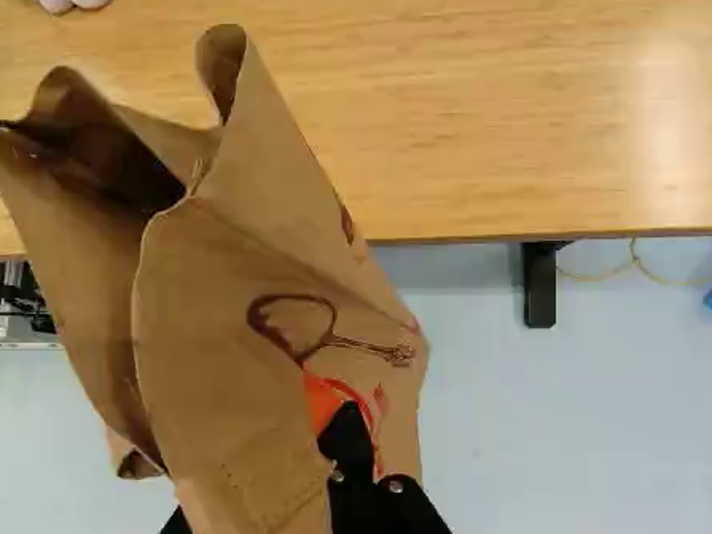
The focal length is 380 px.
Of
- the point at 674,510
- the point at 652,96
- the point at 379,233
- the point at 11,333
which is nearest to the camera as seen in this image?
the point at 379,233

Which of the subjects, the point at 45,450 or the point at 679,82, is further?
the point at 45,450

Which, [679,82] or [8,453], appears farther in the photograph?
[8,453]

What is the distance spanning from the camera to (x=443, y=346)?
1.063 metres

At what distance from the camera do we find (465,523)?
92.6 centimetres

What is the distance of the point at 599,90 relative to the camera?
43.9cm

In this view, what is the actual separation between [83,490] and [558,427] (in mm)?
1336

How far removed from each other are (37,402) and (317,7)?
1.279 meters

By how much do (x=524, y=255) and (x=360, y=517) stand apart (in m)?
1.120

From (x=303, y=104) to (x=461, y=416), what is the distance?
87.7 centimetres

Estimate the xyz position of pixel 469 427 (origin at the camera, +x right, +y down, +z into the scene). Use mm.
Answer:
(300, 429, 999)

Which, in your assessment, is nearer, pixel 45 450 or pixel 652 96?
pixel 652 96

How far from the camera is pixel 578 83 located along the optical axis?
0.441 m

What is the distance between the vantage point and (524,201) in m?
0.405

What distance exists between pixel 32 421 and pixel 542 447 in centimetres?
146.9

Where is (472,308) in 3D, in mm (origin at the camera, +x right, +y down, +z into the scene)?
(319, 120, 1095)

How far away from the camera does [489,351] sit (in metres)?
1.061

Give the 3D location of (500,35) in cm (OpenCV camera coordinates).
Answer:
(14.8, -23.8, 45.8)

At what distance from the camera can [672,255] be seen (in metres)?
1.139

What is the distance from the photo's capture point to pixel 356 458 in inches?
5.23

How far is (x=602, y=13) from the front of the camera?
46.5 cm

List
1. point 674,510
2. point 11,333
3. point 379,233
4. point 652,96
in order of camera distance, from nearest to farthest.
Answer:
point 379,233
point 652,96
point 11,333
point 674,510

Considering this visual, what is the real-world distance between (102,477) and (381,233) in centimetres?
112.9
